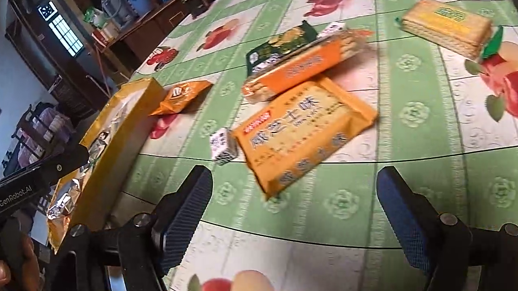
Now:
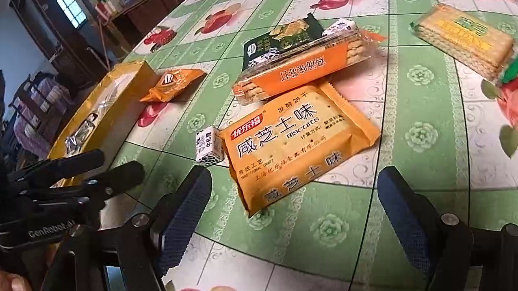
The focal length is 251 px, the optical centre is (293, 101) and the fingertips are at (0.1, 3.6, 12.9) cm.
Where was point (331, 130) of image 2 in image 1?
[333, 115]
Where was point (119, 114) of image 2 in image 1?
[130, 130]
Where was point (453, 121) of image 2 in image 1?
[441, 97]
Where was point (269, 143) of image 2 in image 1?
[280, 133]
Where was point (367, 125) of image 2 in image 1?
[365, 109]
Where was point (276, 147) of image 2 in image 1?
[286, 135]
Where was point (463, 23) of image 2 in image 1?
[443, 12]
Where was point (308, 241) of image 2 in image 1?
[322, 216]
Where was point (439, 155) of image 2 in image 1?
[432, 127]
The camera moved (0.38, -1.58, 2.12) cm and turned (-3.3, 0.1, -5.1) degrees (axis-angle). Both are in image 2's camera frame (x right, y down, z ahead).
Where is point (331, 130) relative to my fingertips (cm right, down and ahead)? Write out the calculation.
Match in image 1: (333, 115)
Lens distortion: small
Without the rotation = (333, 115) rotated by (3.3, -0.1, 5.1) degrees = (332, 104)
Shift in y = 104 - 130 = -26 px
Pixels from centre = 104 - 101 = 3 px
Depth = (focal length · move down - pixels from centre · move ahead) / shift = (251 · (-1.58) - 3 · 2.12) / (-26) = (-396.58 - 6.36) / (-26) = -402.94 / (-26) = 15.5 cm
Right of the camera = (x - centre x) · depth / focal length = (331 - 293) · 15.5 / 251 = 2.3 cm
Down from the camera = (y - centre y) · depth / focal length = (130 - 101) · 15.5 / 251 = 1.8 cm
Offset = (right, down, depth) - fingertips = (2.3, 1.8, 15.5) - (0.1, 3.6, 12.9) = (2.2, -1.8, 2.6) cm
Would the fingertips close on that exact spot? no
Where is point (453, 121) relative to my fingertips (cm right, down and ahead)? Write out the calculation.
Match in image 1: (441, 97)
Lens distortion: large, but it mostly cancels out here
Without the rotation = (441, 97) rotated by (3.3, -0.1, 5.1) degrees = (441, 96)
Shift in y = 96 - 121 = -25 px
Pixels from centre = 96 - 101 = -5 px
Depth = (focal length · move down - pixels from centre · move ahead) / shift = (251 · (-1.58) - (-5) · 2.12) / (-25) = (-396.58 - (-10.6)) / (-25) = -385.98 / (-25) = 15.4 cm
Right of the camera ≈ 11.5 cm
Down from the camera ≈ 1.4 cm
Offset = (right, down, depth) - fingertips = (11.5, 1.4, 15.4) - (0.1, 3.6, 12.9) = (11.4, -2.2, 2.5) cm
Would the fingertips close on that exact spot? no
